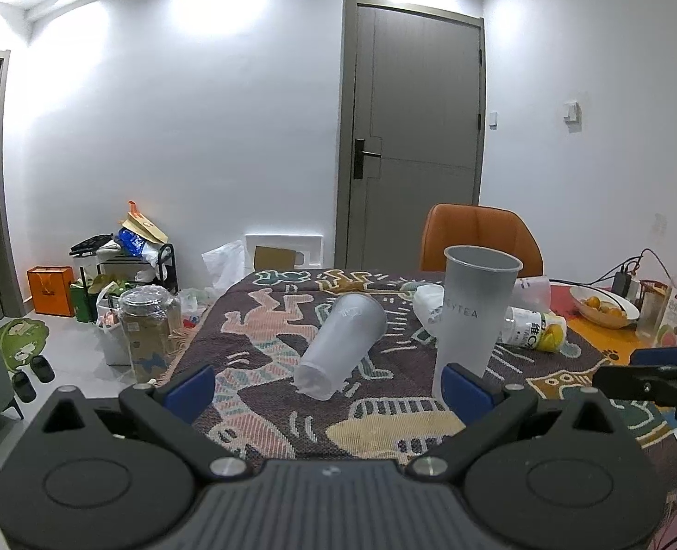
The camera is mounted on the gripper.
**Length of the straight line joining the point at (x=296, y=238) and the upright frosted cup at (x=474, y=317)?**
1.70 m

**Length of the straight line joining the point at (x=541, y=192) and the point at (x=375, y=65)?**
1.13 m

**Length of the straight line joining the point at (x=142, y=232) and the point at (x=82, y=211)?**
0.58 m

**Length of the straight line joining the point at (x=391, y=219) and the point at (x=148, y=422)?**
1.99 m

